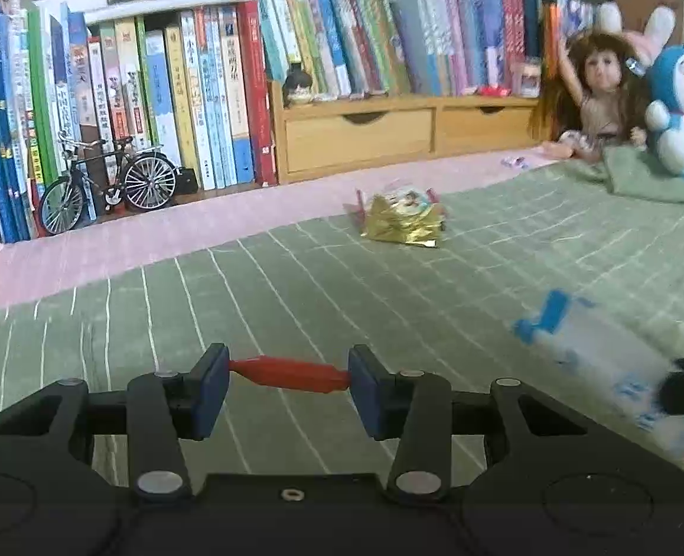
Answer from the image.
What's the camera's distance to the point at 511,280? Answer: About 31.8 cm.
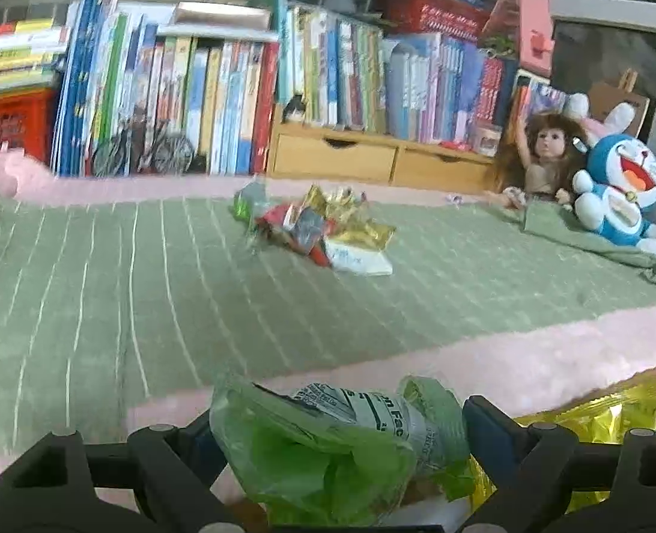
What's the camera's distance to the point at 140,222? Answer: About 45.4 cm.
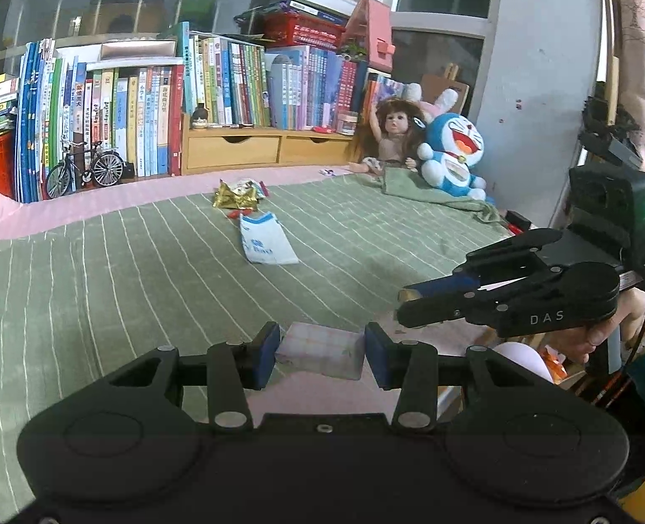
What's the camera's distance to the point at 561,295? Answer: About 14.0 cm.
